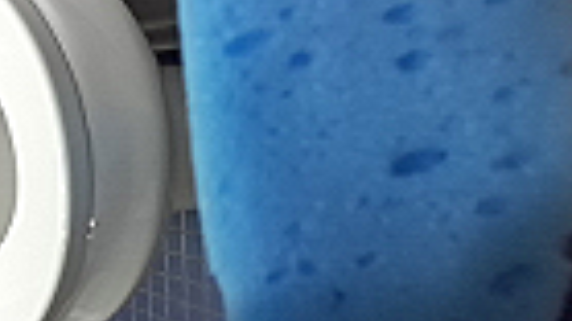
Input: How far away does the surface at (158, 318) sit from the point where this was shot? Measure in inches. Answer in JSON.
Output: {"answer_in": 31.2}
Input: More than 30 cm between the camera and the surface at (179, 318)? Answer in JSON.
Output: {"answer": true}
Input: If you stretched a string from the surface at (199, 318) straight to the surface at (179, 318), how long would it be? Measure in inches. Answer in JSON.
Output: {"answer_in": 2.4}
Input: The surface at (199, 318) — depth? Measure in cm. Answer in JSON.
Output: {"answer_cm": 73.5}
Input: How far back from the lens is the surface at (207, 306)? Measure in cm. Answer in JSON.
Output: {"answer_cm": 72.2}
